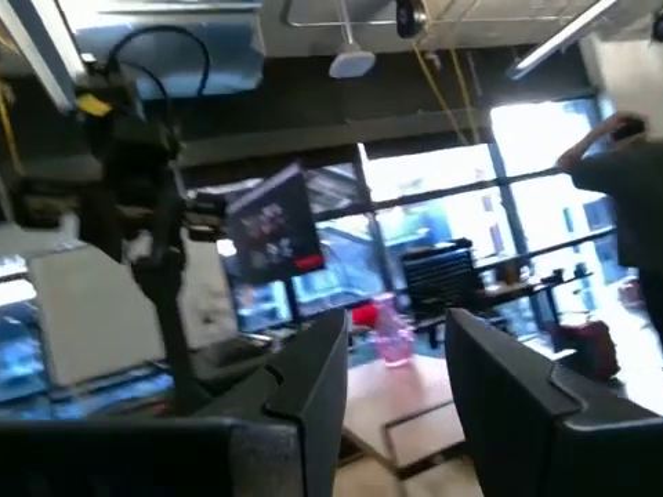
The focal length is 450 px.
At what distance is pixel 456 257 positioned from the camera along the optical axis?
2633 mm

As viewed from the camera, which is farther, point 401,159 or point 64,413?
point 401,159

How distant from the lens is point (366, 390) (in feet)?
1.983

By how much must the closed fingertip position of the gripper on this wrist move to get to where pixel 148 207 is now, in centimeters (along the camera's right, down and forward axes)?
(-19.9, -5.9, 35.2)

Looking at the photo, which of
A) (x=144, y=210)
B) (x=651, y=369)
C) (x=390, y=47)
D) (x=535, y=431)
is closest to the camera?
(x=535, y=431)

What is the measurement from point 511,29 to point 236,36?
8.357 feet

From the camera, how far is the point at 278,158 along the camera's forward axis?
385.6 centimetres

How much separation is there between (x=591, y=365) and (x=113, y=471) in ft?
11.758

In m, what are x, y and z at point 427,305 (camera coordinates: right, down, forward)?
(0.557, 0.330, 2.557)

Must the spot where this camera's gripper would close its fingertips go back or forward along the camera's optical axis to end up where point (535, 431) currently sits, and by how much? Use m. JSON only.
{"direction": "back", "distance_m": 0.044}

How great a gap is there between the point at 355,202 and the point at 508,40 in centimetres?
218.5

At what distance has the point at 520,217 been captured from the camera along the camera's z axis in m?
4.087

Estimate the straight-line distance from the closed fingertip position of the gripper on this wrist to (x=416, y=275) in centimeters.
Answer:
251.6

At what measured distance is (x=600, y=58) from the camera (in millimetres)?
4062

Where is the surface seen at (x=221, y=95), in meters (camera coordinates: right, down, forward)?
(-0.905, -1.270, 3.800)

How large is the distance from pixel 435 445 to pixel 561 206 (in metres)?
4.385

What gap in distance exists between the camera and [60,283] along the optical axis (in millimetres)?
3201

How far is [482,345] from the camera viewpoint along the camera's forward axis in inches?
3.27

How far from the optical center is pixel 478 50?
4285 mm

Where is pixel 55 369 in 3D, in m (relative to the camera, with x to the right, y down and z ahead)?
(-1.830, 0.806, 3.095)

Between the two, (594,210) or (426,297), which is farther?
(594,210)

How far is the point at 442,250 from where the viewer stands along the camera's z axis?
8.628 ft

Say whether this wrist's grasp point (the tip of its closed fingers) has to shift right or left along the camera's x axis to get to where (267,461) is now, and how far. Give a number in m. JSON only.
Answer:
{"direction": "left", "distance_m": 0.023}

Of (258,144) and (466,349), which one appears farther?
(258,144)

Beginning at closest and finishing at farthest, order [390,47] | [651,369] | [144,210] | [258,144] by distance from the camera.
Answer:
[144,210]
[651,369]
[258,144]
[390,47]

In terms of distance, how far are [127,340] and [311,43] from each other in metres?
2.727

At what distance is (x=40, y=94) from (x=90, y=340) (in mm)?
1816
